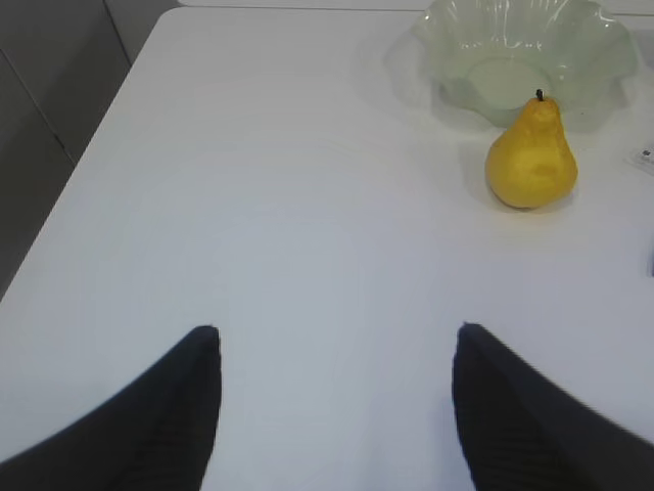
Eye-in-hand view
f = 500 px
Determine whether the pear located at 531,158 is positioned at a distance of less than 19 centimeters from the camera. No
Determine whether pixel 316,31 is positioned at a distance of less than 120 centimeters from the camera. Yes
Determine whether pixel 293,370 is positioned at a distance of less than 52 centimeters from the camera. Yes
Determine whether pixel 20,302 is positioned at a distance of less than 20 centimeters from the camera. No
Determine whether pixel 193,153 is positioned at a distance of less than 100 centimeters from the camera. Yes
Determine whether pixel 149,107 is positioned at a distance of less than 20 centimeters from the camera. No
